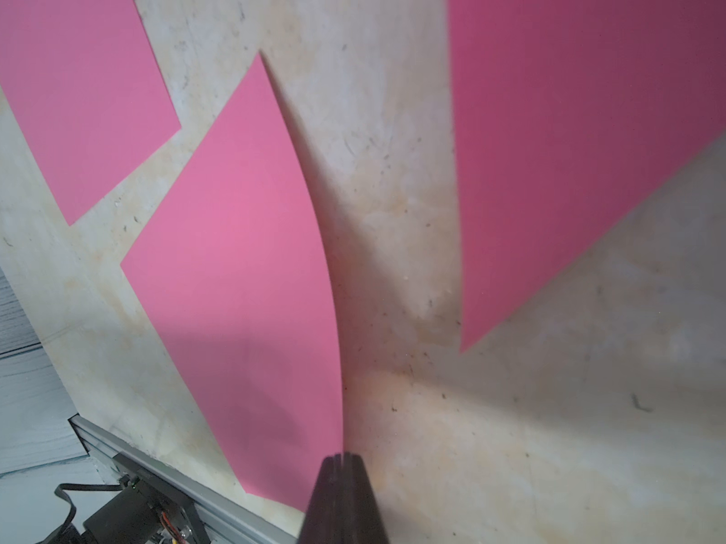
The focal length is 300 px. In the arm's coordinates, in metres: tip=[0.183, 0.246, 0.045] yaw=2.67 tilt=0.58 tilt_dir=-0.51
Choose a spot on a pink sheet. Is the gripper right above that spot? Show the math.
Pink sheet: pixel (597, 89)
Going straight down, the gripper lands at: (394, 391)
Gap right in the picture ≈ 0.037 m
Gap up in the picture ≈ 0.094 m
Picture right, in the arm's axes = (cos(yaw), sin(yaw)) = (cos(2.67), sin(2.67)) = (-0.891, 0.454)
Picture up, in the arm's axes = (-sin(yaw), cos(yaw)) = (-0.454, -0.891)
Move = gap right × picture right + gap up × picture up = 0.037 × (-0.891, 0.454) + 0.094 × (-0.454, -0.891) = (-0.076, -0.067) m
New position = tip + move = (0.183, 0.246) + (-0.076, -0.067) = (0.107, 0.179) m
Length of the move = √((-0.076)² + (-0.067)²) = 0.101 m
Lined up (within 0.02 m)? 0.101 ≥ 0.02, so no
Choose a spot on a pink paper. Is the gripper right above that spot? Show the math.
Pink paper: pixel (67, 51)
Going straight down, the gripper lands at: (394, 391)
Gap right in the picture ≈ -0.192 m
Gap up in the picture ≈ 0.121 m
Picture right, in the arm's axes = (cos(yaw), sin(yaw)) = (cos(2.67), sin(2.67)) = (-0.891, 0.454)
Picture up, in the arm's axes = (-sin(yaw), cos(yaw)) = (-0.454, -0.891)
Move = gap right × picture right + gap up × picture up = -0.192 × (-0.891, 0.454) + 0.121 × (-0.454, -0.891) = (0.116, -0.195) m
New position = tip + move = (0.183, 0.246) + (0.116, -0.195) = (0.299, 0.051) m
Length of the move = √(0.116² + (-0.195)²) = 0.227 m
Lined up (within 0.02 m)? 0.227 ≥ 0.02, so no
